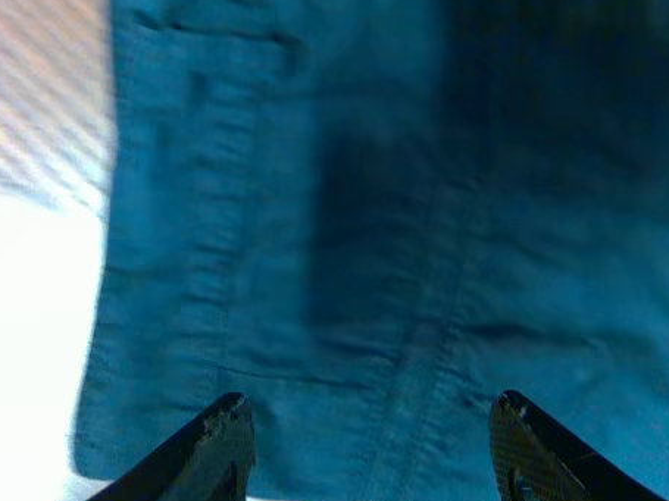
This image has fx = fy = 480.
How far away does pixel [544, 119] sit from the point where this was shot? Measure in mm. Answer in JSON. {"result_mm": 172}
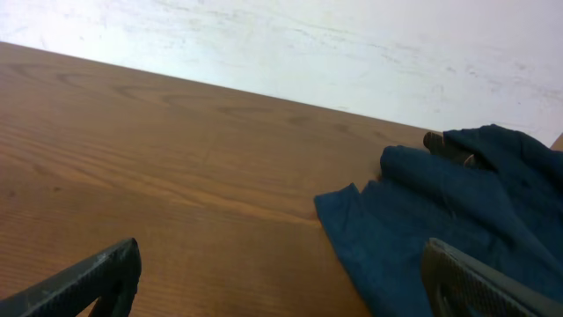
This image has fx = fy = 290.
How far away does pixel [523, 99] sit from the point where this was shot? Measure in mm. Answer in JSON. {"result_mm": 562}
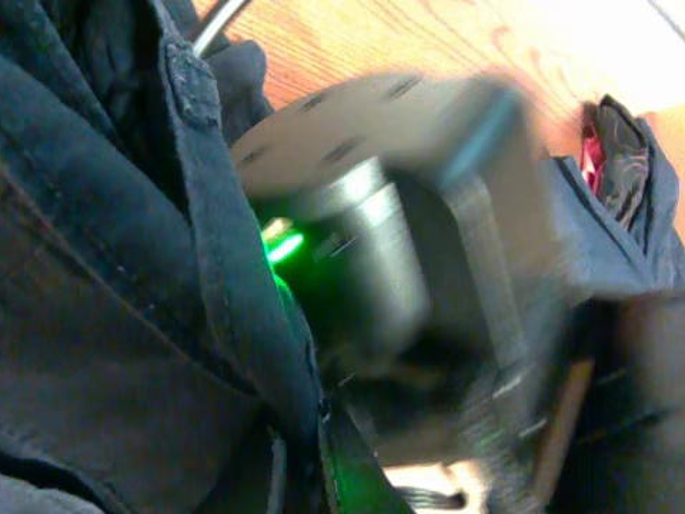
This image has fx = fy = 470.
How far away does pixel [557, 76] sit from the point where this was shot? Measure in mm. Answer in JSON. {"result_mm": 677}
